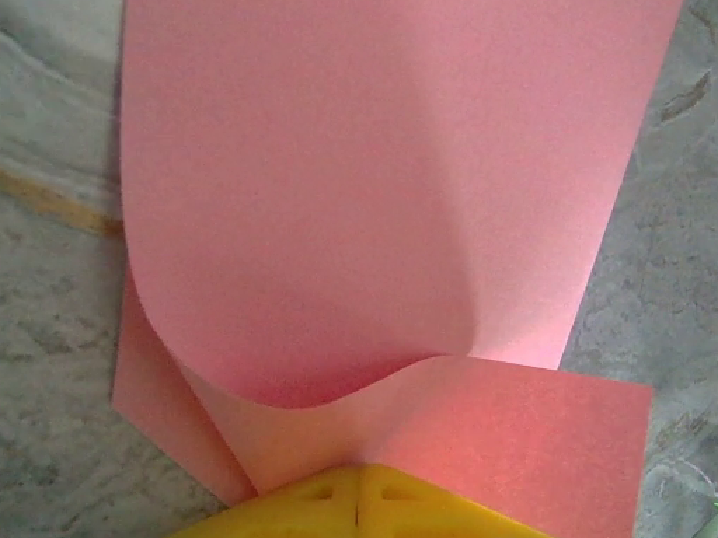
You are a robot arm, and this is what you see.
Q: If you stretched a string from the paper at pixel (380, 206) straight to the spot at pixel (290, 454), how long would it be? Give it in millimetres. Just the number. Answer N/A if you can't see it.
A: 39
Q: The spot at pixel (355, 94) is less than 200 millimetres from camera, true? Yes or no?
A: Yes
